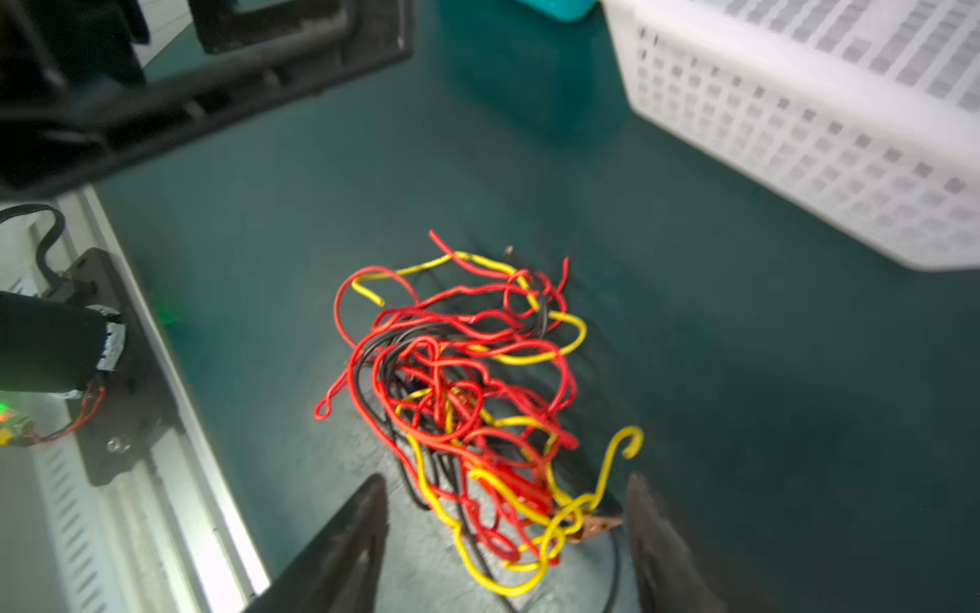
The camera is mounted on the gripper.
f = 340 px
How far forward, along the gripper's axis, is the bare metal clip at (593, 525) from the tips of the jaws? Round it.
2 inches.
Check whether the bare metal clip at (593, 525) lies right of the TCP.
Yes.
